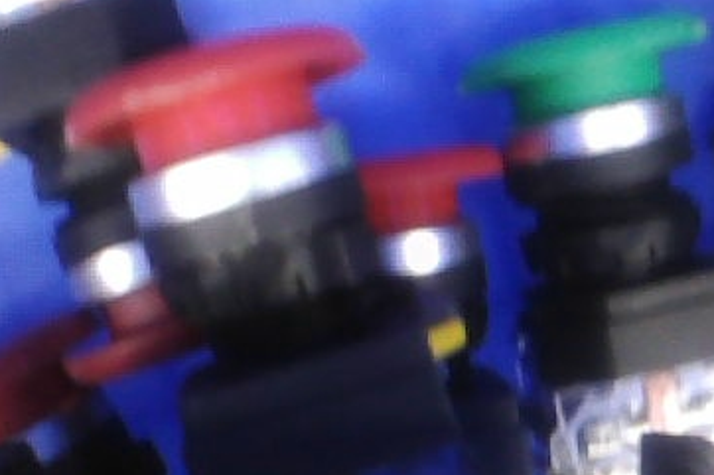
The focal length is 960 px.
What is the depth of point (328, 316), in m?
0.120
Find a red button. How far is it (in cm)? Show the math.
Location: (192, 101)
Opposite edges: (70, 138), (362, 54)
Size in pixels = sqrt((362 - 70)**2 + (138 - 54)**2) = 304 px
Actual size ~ 3.7 cm
Depth = focal length * actual size / size in pixels = 960 * 3.7 / 304 = 11.7 cm
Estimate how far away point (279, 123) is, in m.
0.116
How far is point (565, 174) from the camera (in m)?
0.145
